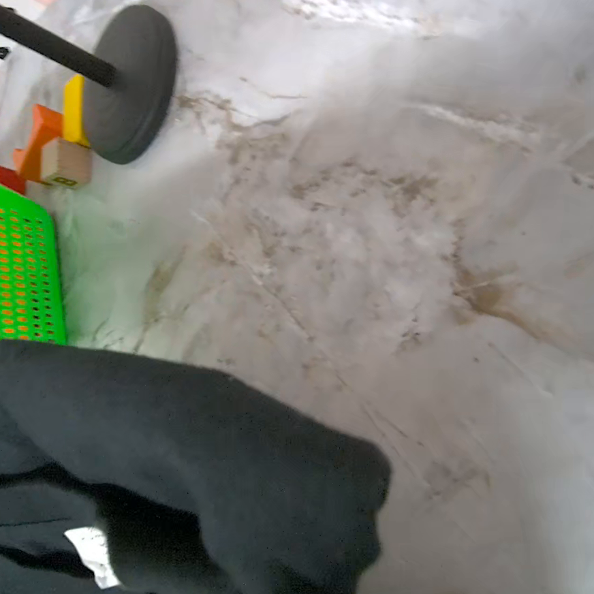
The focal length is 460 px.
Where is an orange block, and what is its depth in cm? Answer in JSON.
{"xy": [26, 158], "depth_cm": 42.8}
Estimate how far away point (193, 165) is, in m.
0.32
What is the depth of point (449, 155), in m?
0.21
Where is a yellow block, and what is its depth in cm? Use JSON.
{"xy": [72, 110], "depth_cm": 40.5}
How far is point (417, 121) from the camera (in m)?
0.22
